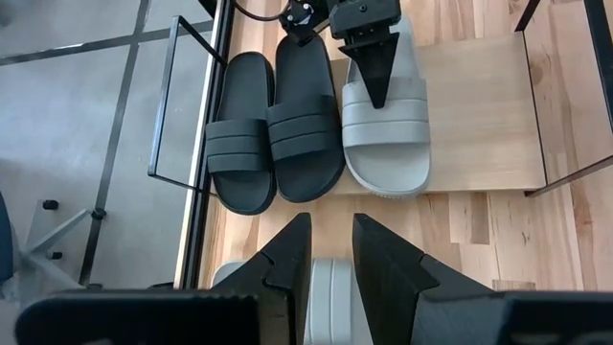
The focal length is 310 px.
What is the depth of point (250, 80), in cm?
44.8
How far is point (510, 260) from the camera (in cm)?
36.8
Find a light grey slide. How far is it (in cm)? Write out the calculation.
Pixel: (386, 132)
Edge pixels: (343, 112), (426, 105)
Size in the image = sqrt((426 - 343)^2 + (112 - 105)^2) = 83 px
Actual size: about 9.2 cm
Distance = focal length * actual size / size in the image = 310 * 9.2 / 83 = 34.4 cm
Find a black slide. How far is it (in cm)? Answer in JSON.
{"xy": [239, 161], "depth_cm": 40.1}
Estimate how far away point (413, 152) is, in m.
0.36
